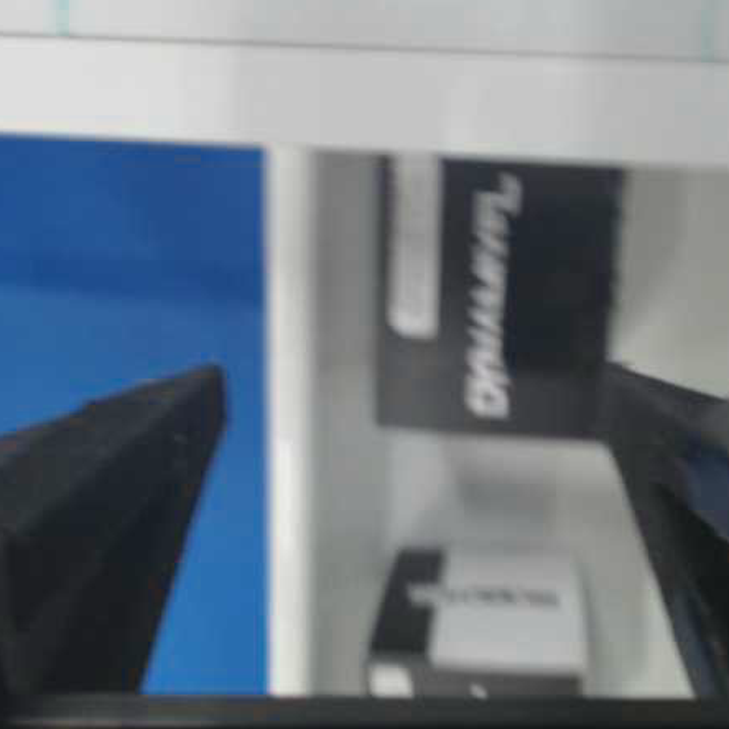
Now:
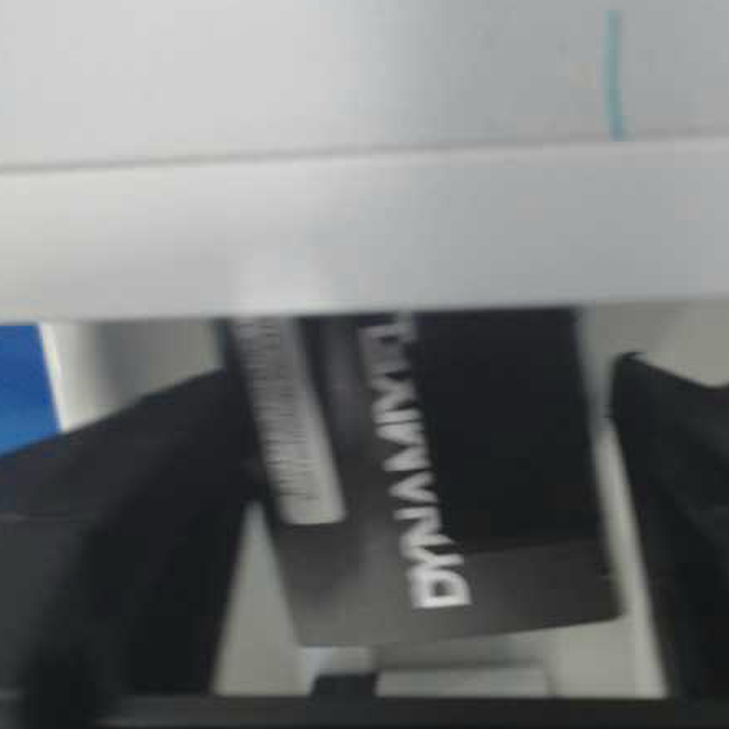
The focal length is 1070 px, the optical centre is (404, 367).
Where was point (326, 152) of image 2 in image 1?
[539, 61]
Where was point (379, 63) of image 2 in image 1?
[578, 11]
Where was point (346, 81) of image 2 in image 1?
[557, 19]
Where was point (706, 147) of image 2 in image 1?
out of view
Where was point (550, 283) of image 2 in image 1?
[662, 155]
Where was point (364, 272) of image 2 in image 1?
[549, 138]
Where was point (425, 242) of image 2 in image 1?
[589, 122]
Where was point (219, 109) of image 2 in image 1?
[479, 29]
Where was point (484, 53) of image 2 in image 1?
[641, 11]
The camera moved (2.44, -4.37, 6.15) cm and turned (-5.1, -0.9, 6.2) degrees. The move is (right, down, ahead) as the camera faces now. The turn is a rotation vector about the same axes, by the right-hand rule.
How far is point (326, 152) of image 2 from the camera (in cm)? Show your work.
Same point in image 1: (539, 61)
Lens distortion: small
Without the rotation = (539, 61) rotated by (5.1, 0.9, -6.2) degrees = (520, -60)
Disparity in y = -60 - 152 = -212 px
Pixels from centre = -60 - 367 = -427 px
Depth = (focal length × move down - pixels from centre × move ahead) / disparity = (1070 × (-4.37) - (-427) × 6.15) / (-212) = (-4675.9 - (-2626.05)) / (-212) = -2049.85 / (-212) = 9.7 cm
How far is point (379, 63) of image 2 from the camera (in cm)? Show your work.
Same point in image 1: (578, 11)
Lens distortion: small
Without the rotation = (578, 11) rotated by (5.1, 0.9, -6.2) degrees = (555, -118)
Disparity in y = -118 - 63 = -181 px
Pixels from centre = -118 - 367 = -485 px
Depth = (focal length × move down - pixels from centre × move ahead) / disparity = (1070 × (-4.37) - (-485) × 6.15) / (-181) = (-4675.9 - (-2982.75)) / (-181) = -1693.15 / (-181) = 9.4 cm
